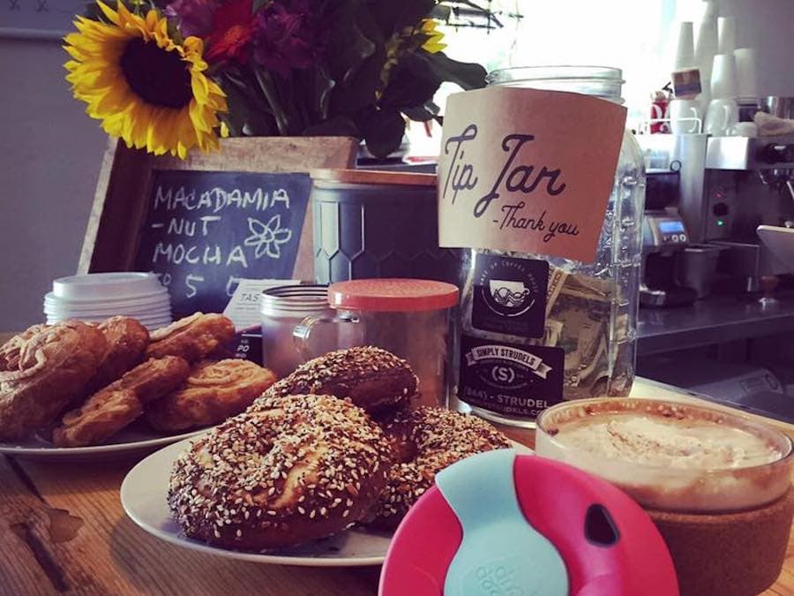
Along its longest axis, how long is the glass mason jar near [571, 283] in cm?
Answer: Approximately 24.1 centimeters
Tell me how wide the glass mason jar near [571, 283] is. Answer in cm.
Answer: Approximately 11.7 centimeters
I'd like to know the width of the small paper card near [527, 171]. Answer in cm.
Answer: Approximately 11.7 centimeters
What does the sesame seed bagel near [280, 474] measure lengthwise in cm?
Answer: Approximately 11.8 centimeters
